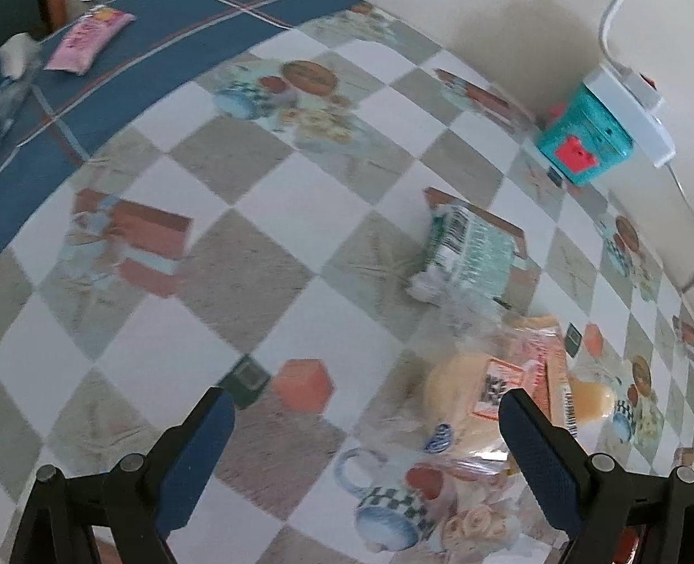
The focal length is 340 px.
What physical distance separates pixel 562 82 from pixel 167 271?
417 millimetres

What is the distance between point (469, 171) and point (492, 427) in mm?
198

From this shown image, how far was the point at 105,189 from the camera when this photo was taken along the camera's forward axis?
0.17 meters

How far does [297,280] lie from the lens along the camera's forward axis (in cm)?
19.0

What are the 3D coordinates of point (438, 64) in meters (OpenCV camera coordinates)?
(0.095, -0.237, 0.305)

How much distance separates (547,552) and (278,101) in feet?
1.33

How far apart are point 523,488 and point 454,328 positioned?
127mm

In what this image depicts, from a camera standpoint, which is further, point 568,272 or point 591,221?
point 591,221

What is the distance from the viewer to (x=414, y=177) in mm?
237

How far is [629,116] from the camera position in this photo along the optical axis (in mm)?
210

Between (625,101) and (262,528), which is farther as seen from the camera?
(625,101)

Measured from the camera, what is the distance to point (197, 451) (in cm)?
7.9

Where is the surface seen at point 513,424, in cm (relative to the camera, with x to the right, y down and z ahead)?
(5.3, 4.5, 9.3)

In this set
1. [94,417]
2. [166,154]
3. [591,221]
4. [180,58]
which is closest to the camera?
[94,417]

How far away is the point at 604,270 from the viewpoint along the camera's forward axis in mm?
271

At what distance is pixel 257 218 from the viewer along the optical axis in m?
0.20

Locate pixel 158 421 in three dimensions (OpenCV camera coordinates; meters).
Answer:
(-0.098, 0.070, 0.146)

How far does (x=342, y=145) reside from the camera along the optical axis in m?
0.23

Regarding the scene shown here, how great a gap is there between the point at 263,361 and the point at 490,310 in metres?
0.13

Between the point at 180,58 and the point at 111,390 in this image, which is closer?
the point at 111,390

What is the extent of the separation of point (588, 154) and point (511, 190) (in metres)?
0.11

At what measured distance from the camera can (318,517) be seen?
0.489 ft

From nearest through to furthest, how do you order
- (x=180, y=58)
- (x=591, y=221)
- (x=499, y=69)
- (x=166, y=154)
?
(x=166, y=154), (x=180, y=58), (x=591, y=221), (x=499, y=69)
